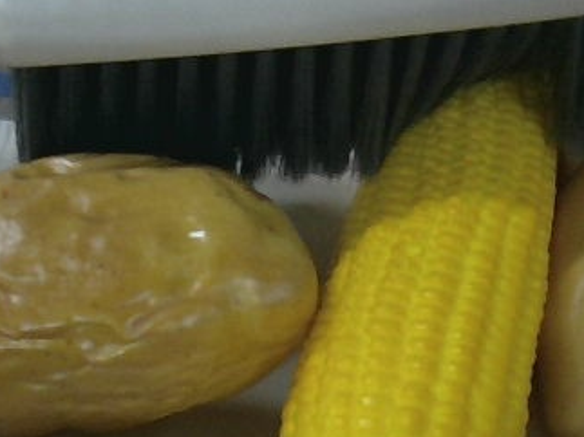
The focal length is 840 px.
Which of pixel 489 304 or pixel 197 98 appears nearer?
pixel 489 304

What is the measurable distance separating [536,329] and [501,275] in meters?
0.015

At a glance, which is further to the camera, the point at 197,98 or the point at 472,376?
the point at 197,98

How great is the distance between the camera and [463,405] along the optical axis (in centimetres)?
16.5

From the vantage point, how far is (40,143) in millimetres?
197

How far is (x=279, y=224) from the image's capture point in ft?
0.601

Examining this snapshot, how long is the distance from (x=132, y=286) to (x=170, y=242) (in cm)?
1.2

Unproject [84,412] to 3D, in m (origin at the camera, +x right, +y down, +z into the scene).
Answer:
(-0.043, 0.040, 0.168)

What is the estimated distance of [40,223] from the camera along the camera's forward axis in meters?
0.169

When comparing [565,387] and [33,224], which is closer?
[33,224]

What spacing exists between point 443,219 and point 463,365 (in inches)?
1.38

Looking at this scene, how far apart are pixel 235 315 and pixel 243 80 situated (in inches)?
2.35

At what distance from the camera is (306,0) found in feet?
0.532

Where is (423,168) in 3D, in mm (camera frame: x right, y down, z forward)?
(30, -11, 198)

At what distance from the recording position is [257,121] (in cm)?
20.5

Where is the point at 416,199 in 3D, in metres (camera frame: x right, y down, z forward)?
(0.028, -0.004, 0.193)

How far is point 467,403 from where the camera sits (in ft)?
0.542

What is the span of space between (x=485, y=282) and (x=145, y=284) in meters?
0.072

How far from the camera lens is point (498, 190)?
7.65 inches

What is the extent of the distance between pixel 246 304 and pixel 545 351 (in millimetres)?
80

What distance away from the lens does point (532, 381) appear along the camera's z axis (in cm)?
21.3
